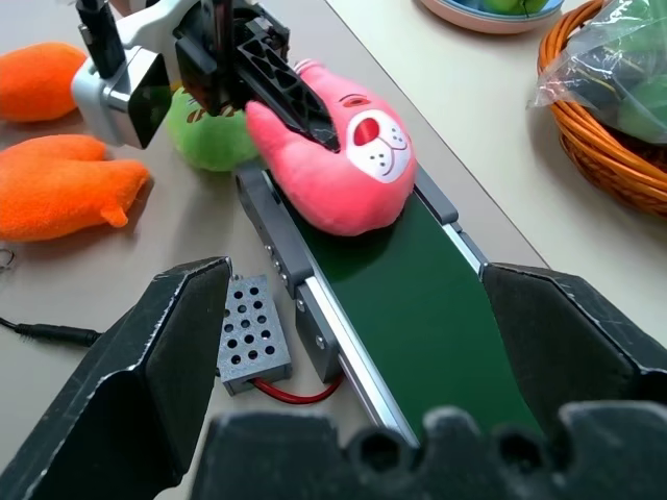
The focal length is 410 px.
What distance separates pixel (589, 265) from the camera?
(A) 12.0 inches
(B) 19.0 inches
(C) 7.5 inches

(A)

What distance separates the dark green conveyor belt located at (426, 313) from the camera?
(A) 8.1 inches
(B) 4.0 inches
(C) 2.0 inches
(D) 16.5 inches

(A)

What distance separates pixel (543, 202) from the camera?
(A) 2.8 inches
(B) 1.3 inches
(C) 13.1 inches
(D) 6.1 inches

(C)

What distance separates pixel (503, 220) from the camera?
(A) 12.6 inches
(B) 26.3 inches

(A)

What distance separates pixel (183, 341) from the camera?
(A) 2.8 inches
(B) 1.8 inches
(C) 4.4 inches

(A)

What distance separates pixel (386, 425) from the camera?
(A) 4.4 inches
(B) 6.8 inches
(C) 2.9 inches
(D) 10.6 inches

(B)

Ranking pixel (450, 158) and pixel (581, 291) by distance from the camera, which comes out farther?
(A) pixel (450, 158)
(B) pixel (581, 291)

(A)

